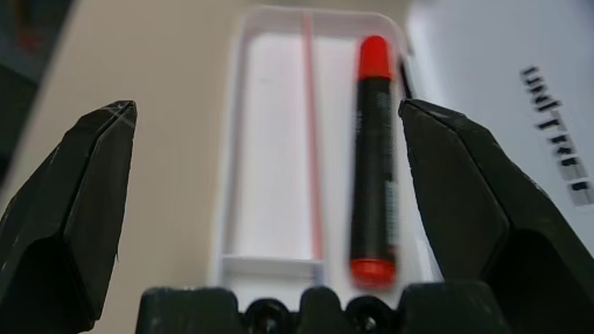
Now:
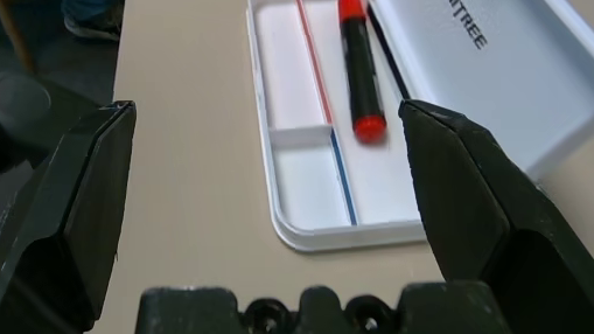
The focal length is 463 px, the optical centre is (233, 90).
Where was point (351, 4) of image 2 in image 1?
[377, 57]
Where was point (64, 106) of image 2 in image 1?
[9, 100]
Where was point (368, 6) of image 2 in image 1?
[399, 61]
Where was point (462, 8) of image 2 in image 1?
[556, 132]
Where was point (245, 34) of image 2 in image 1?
[226, 72]
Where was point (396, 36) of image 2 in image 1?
hidden
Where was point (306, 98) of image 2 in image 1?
[288, 194]
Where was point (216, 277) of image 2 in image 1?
out of view
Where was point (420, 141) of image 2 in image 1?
on the gripper
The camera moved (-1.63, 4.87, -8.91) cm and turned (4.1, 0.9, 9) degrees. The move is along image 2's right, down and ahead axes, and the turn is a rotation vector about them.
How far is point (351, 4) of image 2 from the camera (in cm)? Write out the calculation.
In image 1: (377, 57)
Lens distortion: small
Without the rotation = (377, 57) rotated by (-4.1, -0.9, -9) degrees = (364, 69)
Shift in y = 69 - 4 = 65 px
Pixels from centre = 69 - 90 = -21 px
Depth = (focal length * move down - pixels from centre * move ahead) / shift = (463 * 4.87 - (-21) * (-8.91)) / 65 = (2254.81 - 187.11) / 65 = 2067.7 / 65 = 31.8 cm
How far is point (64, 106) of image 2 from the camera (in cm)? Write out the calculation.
In image 1: (9, 100)
Lens distortion: small
Without the rotation = (9, 100) rotated by (-4.1, -0.9, -9) degrees = (5, 169)
Shift in y = 169 - 106 = 63 px
Pixels from centre = 169 - 90 = 79 px
Depth = (focal length * move down - pixels from centre * move ahead) / shift = (463 * 4.87 - 79 * (-8.91)) / 63 = (2254.81 - (-703.89)) / 63 = 2958.7 / 63 = 47.0 cm
